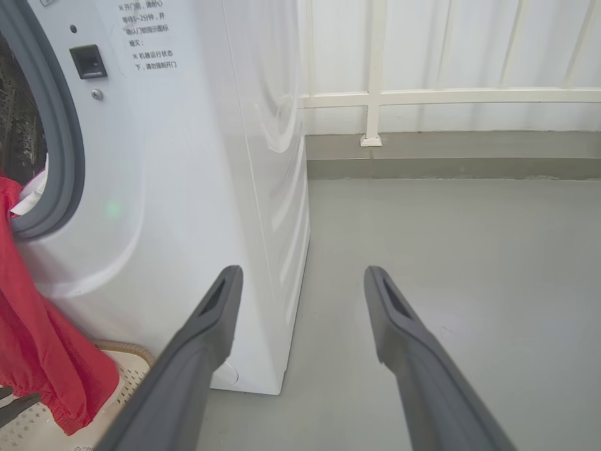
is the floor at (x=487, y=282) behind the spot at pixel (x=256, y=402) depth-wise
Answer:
yes
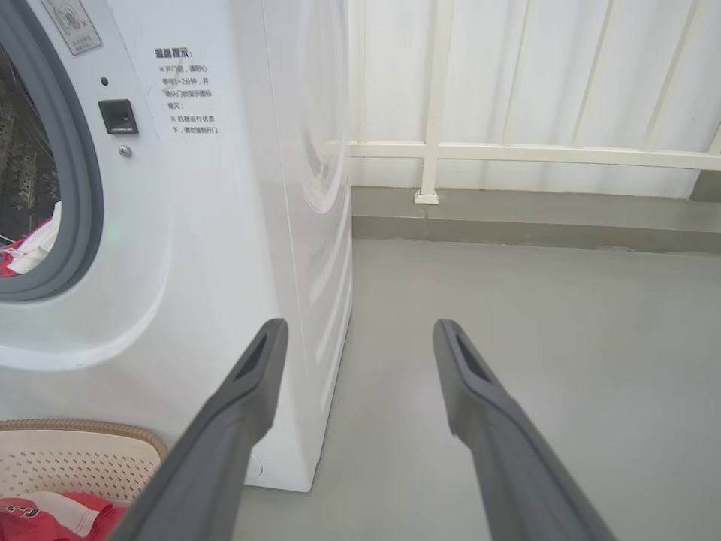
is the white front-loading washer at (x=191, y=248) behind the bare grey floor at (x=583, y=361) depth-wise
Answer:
no
